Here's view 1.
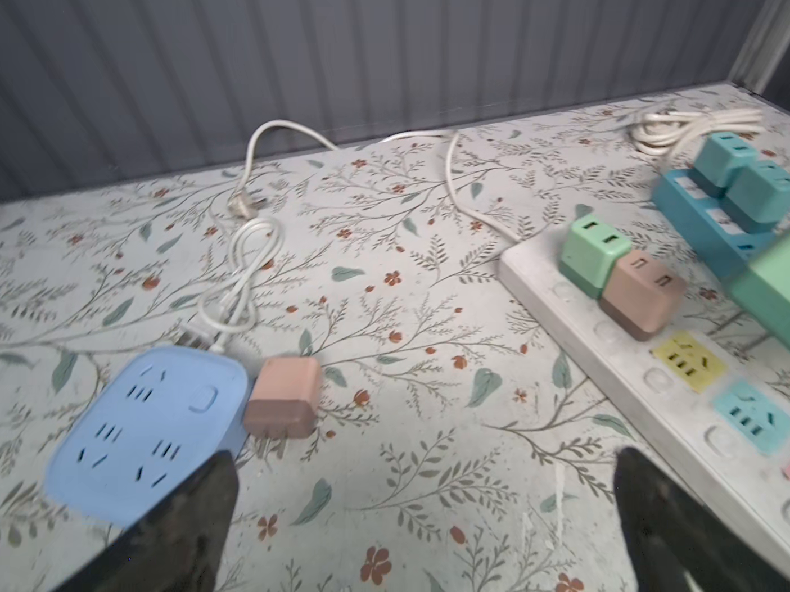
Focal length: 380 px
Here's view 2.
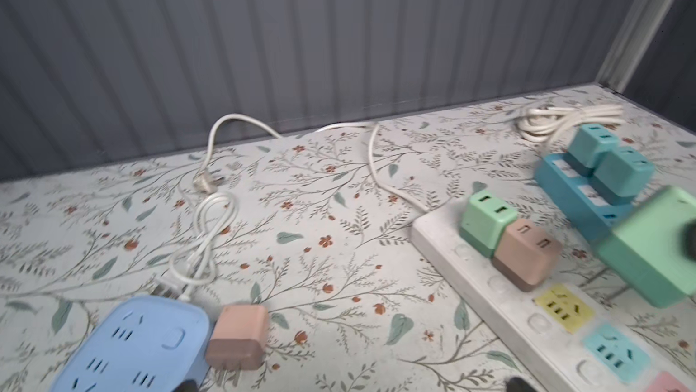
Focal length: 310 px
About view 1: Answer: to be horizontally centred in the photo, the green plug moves left.
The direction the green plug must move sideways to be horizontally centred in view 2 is left.
